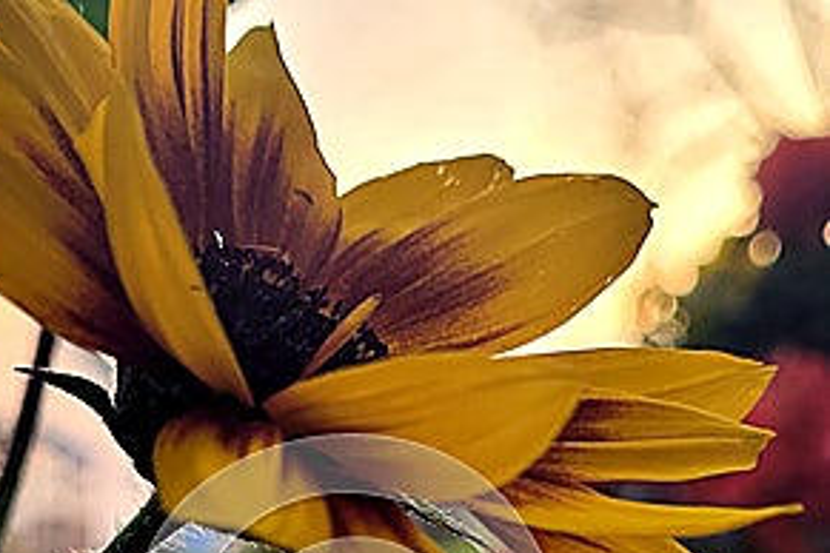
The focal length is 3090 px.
**Next: the curved petal seen at (494, 263) or the spot at pixel (138, 209), which is closer to the camera?**
the spot at pixel (138, 209)

**Of the spot at pixel (509, 403) and the spot at pixel (594, 215), which one is farther from the camera?**
the spot at pixel (594, 215)

**Estimate depth: the spot at pixel (24, 158).**
0.362 m

**Distance, the curved petal seen at (494, 263) to the spot at pixel (138, 209)?**
0.086 m

**Please determine how far apart the spot at pixel (24, 158) and the spot at pixel (509, 403) are.**
0.065 m

